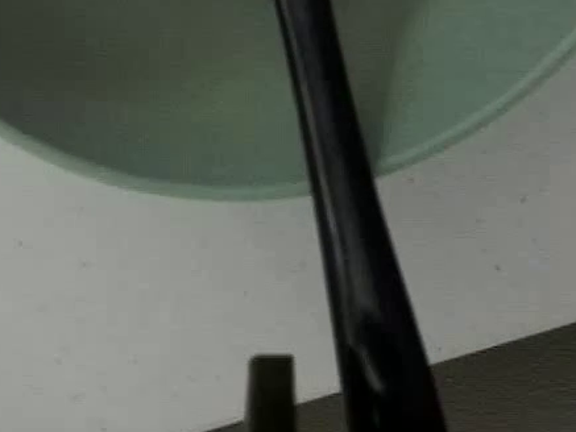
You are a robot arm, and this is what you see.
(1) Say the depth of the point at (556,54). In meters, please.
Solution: 0.18
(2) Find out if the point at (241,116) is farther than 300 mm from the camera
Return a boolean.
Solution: False
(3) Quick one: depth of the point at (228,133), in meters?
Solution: 0.19
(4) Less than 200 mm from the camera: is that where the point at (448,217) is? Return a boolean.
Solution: False
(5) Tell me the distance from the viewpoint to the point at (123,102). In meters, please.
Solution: 0.19
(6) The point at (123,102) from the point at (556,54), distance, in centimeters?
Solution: 8
